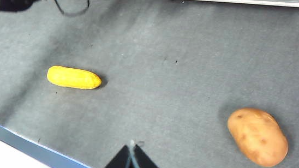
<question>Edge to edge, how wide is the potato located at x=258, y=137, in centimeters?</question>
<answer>roughly 6.2cm</answer>
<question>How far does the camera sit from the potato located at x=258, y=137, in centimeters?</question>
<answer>I'd estimate 33.5cm.</answer>
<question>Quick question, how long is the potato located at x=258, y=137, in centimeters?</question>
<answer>My estimate is 9.0cm.</answer>
